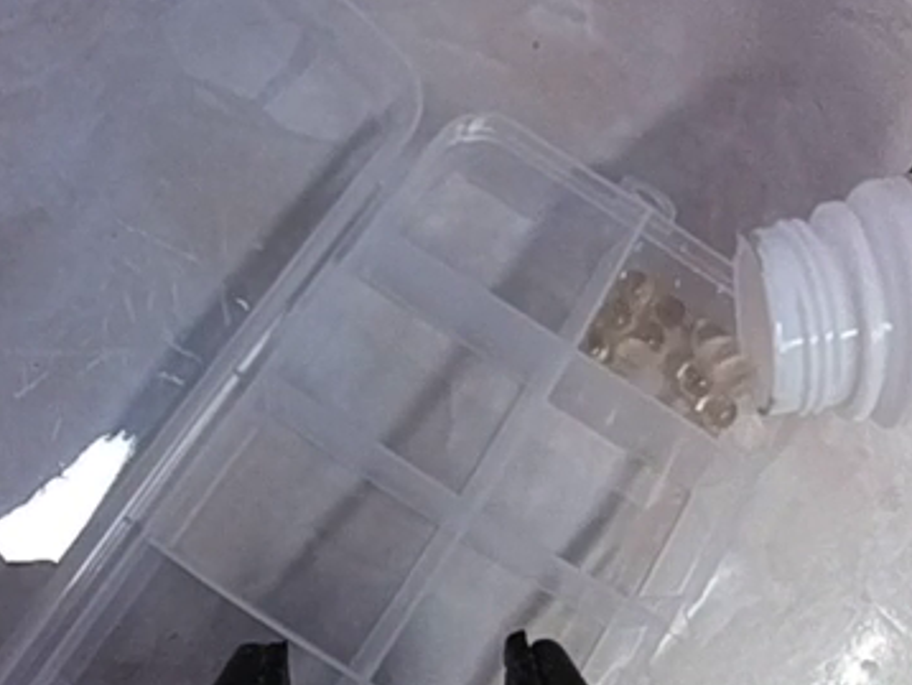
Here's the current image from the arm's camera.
**Which side of the tiny yellowish-white pills located at <673, 347> do I put my fingers on to slide it farther from the gripper, right or left, in the camera view?**
left

**Are both of these false from the camera's view: 'the tiny yellowish-white pills located at <673, 347> is left of the gripper' and 'the gripper is right of the tiny yellowish-white pills located at <673, 347>'?**
yes

